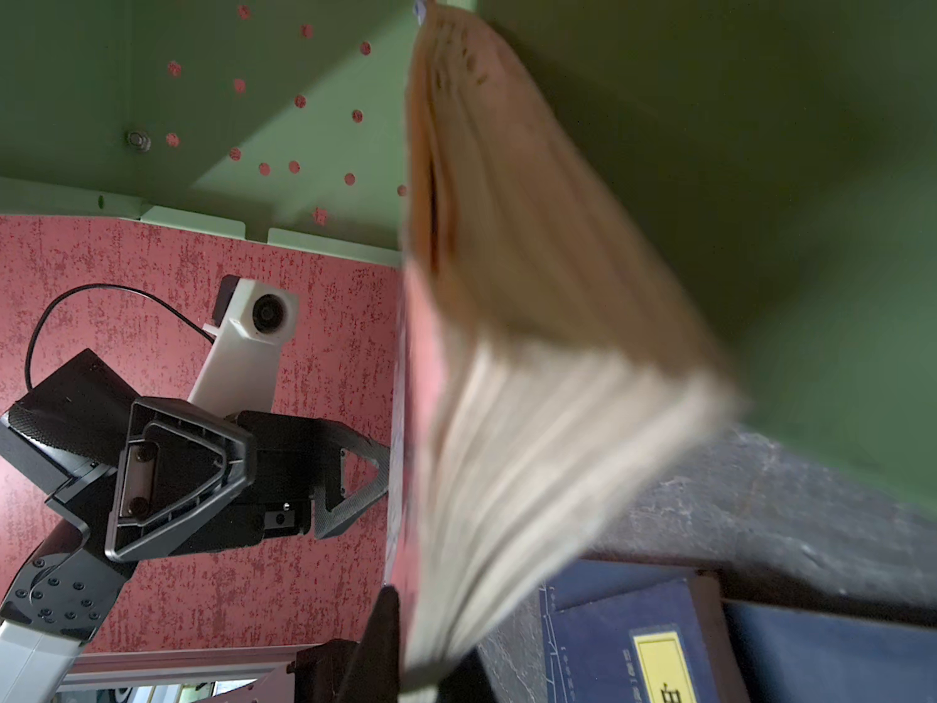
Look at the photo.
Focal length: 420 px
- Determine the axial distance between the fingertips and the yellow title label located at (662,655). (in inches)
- Only counting the approach direction, the yellow title label located at (662,655) is forward of the fingertip plane by 1.7 in.
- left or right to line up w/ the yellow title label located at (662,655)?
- For alignment with the yellow title label located at (662,655), the direction of travel is right.
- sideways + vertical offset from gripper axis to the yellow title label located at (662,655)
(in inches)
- To line the gripper up with the yellow title label located at (662,655) in its own frame, it should move 4.0 in to the right and 3.4 in down.
